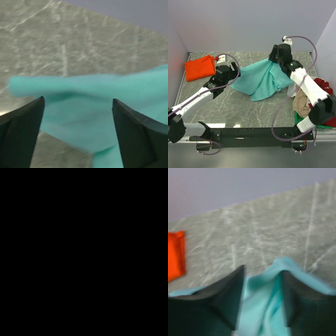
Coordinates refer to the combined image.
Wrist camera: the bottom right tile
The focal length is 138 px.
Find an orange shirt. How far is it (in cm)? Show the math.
Location: (168, 257)
Edge pixels: (169, 232), (169, 281)
Span in pixels = 281 − 232 = 49 px
Physical span ≈ 20.2 cm
Depth = focal length × physical span ÷ span in pixels = 138 × 20.2 ÷ 49 = 56.9 cm
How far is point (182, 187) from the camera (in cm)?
46.0
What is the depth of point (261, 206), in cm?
49.7
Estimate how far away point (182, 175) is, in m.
0.41
